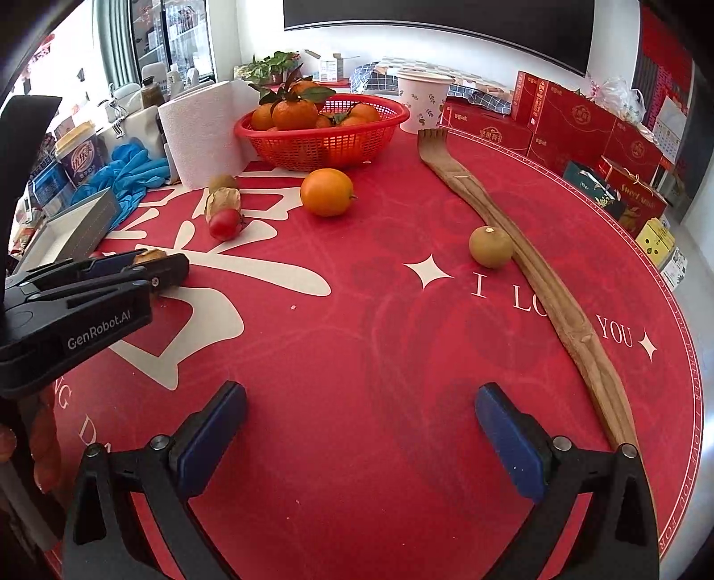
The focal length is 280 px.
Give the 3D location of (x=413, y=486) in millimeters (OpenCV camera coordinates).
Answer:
(21, 72, 90)

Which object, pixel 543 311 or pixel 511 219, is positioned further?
pixel 511 219

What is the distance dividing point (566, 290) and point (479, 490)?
129 mm

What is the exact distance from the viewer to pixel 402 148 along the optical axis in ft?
0.87

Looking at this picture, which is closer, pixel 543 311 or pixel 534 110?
pixel 543 311

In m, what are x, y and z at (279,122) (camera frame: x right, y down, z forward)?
(-0.070, -0.159, 0.194)

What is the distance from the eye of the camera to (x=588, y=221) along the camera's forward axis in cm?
20.8

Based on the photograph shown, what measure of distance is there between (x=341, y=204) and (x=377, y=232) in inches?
1.18

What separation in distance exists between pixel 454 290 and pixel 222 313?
13.0cm

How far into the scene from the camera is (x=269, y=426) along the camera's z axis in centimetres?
10.5

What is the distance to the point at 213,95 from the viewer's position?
6.42 inches

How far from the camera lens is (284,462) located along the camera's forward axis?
96 mm

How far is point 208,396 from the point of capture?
11.1cm

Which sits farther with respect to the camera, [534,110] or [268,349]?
[534,110]

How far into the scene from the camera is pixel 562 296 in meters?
0.14

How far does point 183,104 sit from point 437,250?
24.6cm

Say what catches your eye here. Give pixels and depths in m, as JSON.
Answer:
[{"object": "wooden back scratcher", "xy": [527, 268], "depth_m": 0.150}]

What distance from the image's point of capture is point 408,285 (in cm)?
15.0
